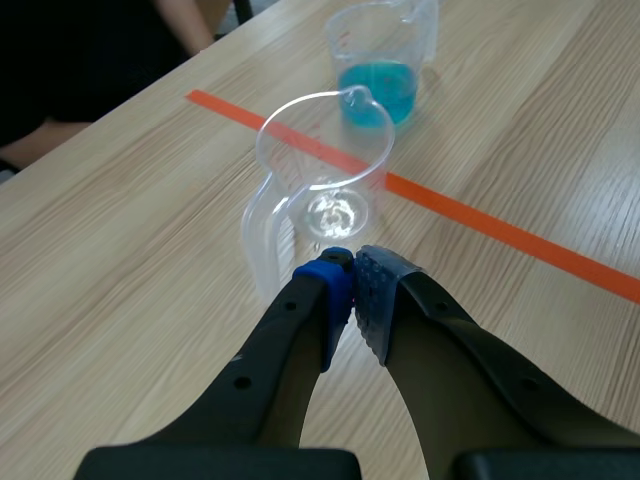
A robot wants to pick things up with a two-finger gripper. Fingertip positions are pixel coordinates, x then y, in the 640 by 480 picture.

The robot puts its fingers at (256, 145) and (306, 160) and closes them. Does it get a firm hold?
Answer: Yes

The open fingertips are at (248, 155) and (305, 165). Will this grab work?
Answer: Yes

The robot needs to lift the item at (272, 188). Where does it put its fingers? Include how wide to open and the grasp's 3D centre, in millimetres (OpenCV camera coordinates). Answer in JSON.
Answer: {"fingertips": [[251, 161], [320, 229]], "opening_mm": 88, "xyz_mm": [-28, -39, 280]}

